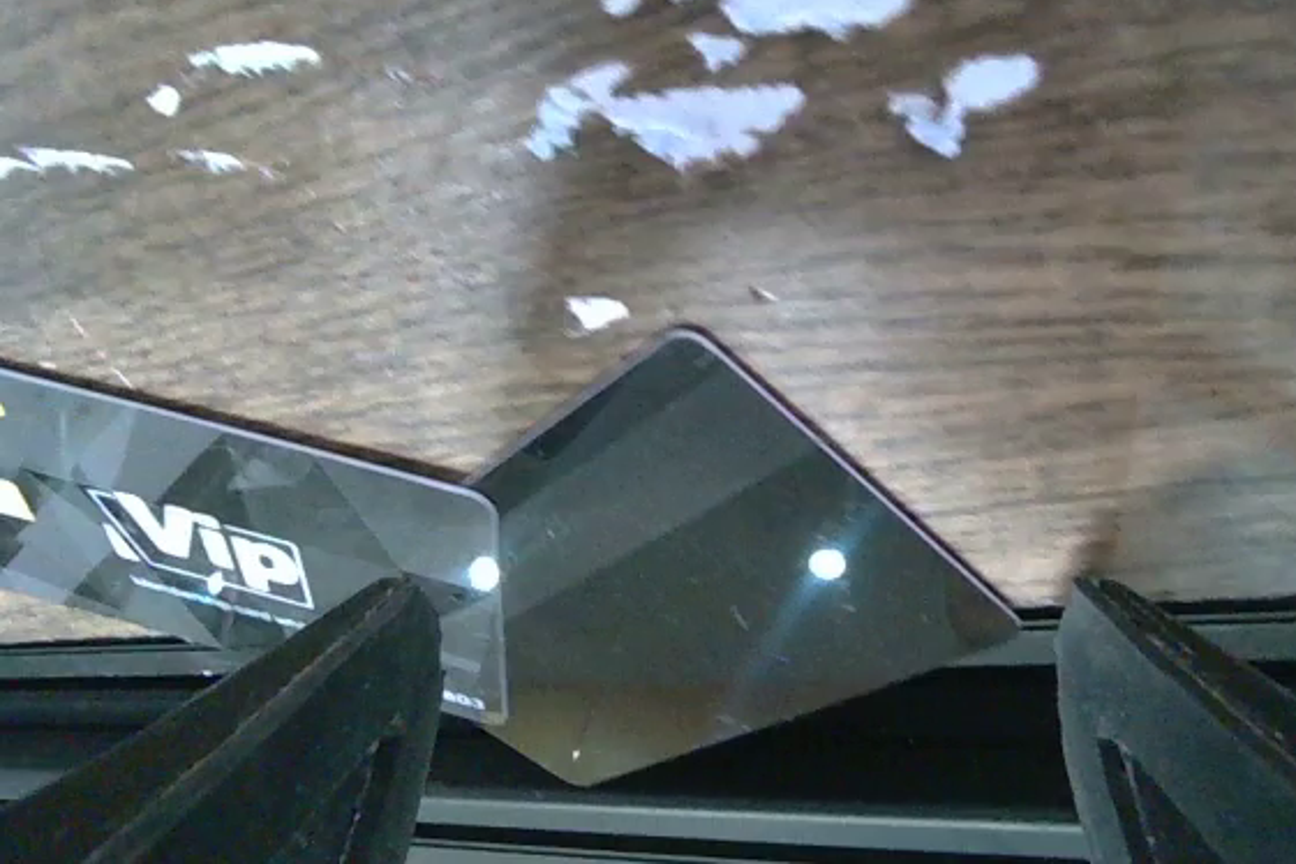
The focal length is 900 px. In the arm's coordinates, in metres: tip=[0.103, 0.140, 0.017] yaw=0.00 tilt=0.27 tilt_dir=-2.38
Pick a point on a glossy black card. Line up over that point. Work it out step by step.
Glossy black card: at (717, 581)
Spot straight below the gripper: (767, 558)
Gap right in the image ≈ -0.006 m
Gap up in the image ≈ -0.006 m
Image right, in the arm's axes = (cos(yaw), sin(yaw)) = (cos(0.00), sin(0.00)) = (1.000, 0.000)
Image up, in the arm's axes = (-sin(yaw), cos(yaw)) = (0.000, 1.000)
Move = gap right × image right + gap up × image up = -0.006 × (1.000, 0.000) + (-0.006) × (0.000, 1.000) = (-0.006, -0.006) m
New position = tip + move = (0.103, 0.140) + (-0.006, -0.006) = (0.097, 0.134) m
Length of the move = √((-0.006)² + (-0.006)²) = 0.008 m
Lined up already (within 0.02 m)? 0.008 < 0.02, so yes
